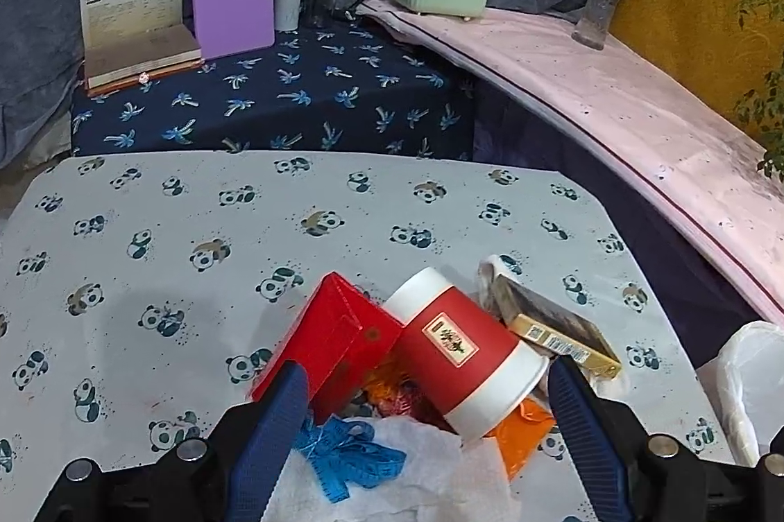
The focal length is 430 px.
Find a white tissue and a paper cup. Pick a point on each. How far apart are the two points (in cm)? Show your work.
White tissue: pixel (424, 500), depth ≈ 20.3 cm
Paper cup: pixel (468, 349), depth ≈ 21.1 cm
Offset across the image ≈ 8.8 cm
Depth offset = 21.1 - 20.3 = 0.8 cm
Total distance = √(offset across the image² + depth offset²) = √(8.8² + 0.8²) = 8.8 cm
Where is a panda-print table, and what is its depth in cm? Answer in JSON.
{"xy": [146, 242], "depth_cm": 31.0}
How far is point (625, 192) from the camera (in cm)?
64.9
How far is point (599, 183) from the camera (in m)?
0.69
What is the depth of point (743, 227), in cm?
48.1
